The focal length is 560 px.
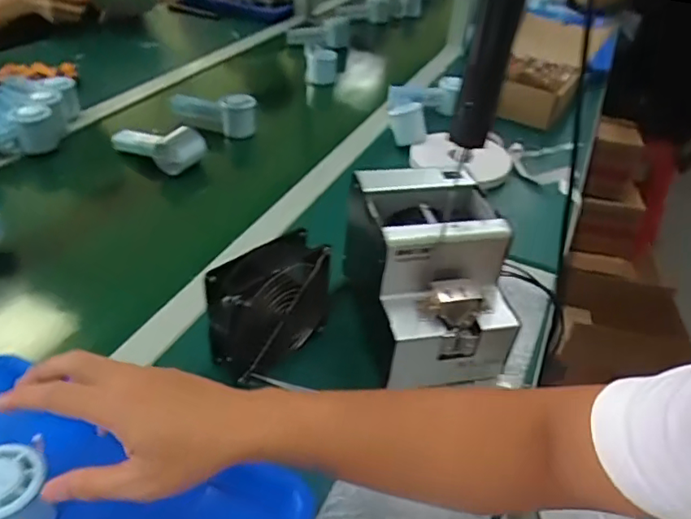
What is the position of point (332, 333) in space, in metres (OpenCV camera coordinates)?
(-0.014, 0.080, 0.603)

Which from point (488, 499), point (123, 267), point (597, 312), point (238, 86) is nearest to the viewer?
point (488, 499)

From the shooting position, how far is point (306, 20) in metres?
1.46

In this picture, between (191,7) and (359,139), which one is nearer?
(359,139)

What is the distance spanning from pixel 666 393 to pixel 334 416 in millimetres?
197

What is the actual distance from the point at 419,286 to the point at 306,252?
0.11 metres

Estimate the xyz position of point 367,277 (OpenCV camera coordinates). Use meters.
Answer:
(0.025, 0.020, 0.615)

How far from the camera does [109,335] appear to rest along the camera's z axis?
4.142 feet

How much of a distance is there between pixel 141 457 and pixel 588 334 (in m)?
1.30

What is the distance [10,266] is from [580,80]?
3.896ft

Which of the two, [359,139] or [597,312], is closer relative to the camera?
[359,139]

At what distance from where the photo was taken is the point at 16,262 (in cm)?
109.7

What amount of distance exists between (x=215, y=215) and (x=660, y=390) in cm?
88.0

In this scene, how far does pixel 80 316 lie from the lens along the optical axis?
122.0 centimetres

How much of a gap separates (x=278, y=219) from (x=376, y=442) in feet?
2.34

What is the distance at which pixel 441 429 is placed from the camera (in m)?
0.38

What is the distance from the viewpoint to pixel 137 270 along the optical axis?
1187 millimetres

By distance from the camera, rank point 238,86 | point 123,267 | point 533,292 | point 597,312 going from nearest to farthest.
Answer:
point 533,292 < point 123,267 < point 597,312 < point 238,86

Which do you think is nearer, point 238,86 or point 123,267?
point 123,267

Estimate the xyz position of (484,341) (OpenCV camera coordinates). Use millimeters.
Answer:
(129, 76, 517)

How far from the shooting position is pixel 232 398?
346mm

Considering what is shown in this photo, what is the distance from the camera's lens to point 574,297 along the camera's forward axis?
1.41 m

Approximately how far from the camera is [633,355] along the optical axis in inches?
56.83
